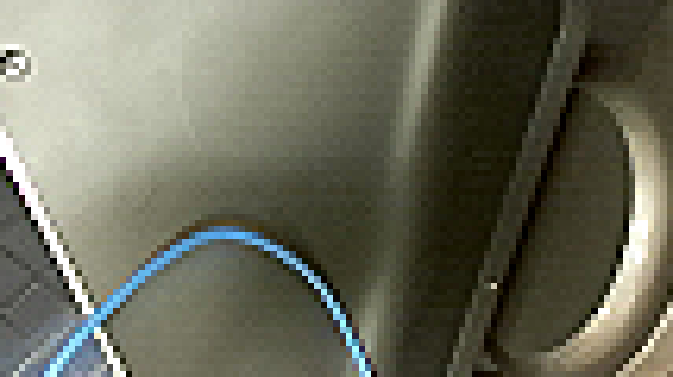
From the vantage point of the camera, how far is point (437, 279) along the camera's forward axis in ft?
0.749

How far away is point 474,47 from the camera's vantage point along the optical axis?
0.226 metres

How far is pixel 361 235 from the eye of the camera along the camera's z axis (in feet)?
0.764

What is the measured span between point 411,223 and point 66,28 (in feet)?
0.476

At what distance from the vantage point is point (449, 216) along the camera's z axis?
0.748ft

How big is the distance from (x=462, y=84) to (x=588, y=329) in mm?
105

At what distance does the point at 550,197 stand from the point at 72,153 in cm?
17.2

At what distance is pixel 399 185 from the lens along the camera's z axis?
23.2 centimetres

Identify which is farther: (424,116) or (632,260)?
(424,116)

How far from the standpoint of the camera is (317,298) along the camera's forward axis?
23.1 cm

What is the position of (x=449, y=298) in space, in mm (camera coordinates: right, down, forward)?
(46, 45, 225)

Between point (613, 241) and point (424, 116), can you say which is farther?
point (424, 116)

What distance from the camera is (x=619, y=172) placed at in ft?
0.595

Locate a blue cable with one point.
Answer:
[298,267]

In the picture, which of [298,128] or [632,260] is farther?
[298,128]

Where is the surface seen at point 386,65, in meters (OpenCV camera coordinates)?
(0.020, -0.048, 0.226)

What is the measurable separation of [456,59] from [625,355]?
4.94 inches

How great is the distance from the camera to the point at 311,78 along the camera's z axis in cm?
22.0
